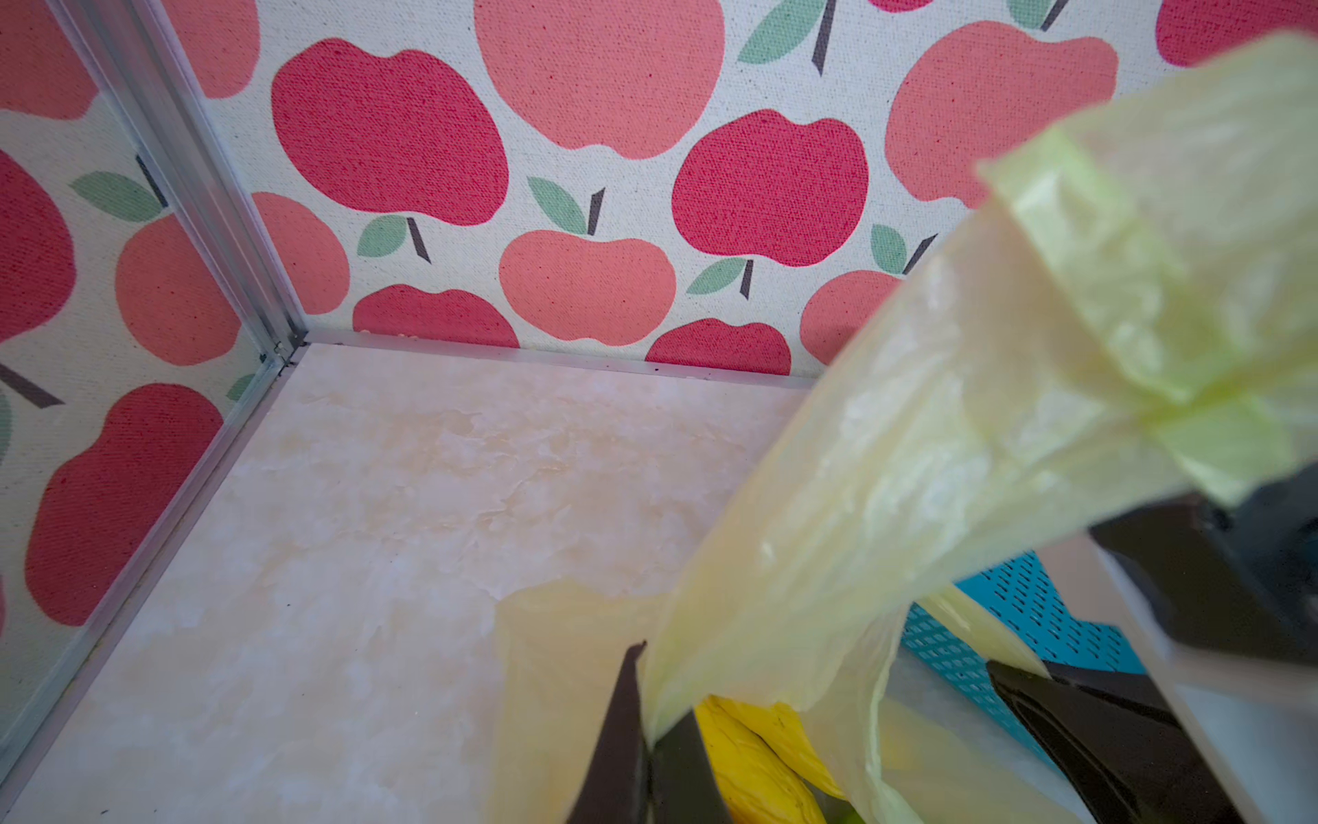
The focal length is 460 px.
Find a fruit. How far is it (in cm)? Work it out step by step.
Position in the image: (386, 132)
Opposite edges: (378, 212), (402, 51)
Apparent size = sqrt((402 - 378)^2 + (212 - 51)^2) = 163 px
Actual size ≈ 13.2 cm
Depth = focal length * actual size / apparent size = 460 * 13.2 / 163 = 37.3 cm
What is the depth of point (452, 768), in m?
0.29
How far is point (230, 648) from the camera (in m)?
0.31
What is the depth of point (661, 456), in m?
0.46
